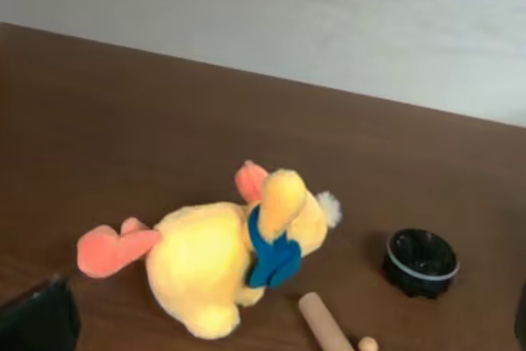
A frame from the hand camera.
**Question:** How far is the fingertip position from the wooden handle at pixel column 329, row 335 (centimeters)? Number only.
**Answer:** 20.2

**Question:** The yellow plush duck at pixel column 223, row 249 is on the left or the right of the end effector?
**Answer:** left

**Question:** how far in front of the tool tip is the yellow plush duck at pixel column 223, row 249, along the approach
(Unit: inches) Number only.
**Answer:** 5.5

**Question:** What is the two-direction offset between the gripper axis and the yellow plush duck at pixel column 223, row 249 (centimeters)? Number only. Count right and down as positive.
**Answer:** -4.4, 10.2

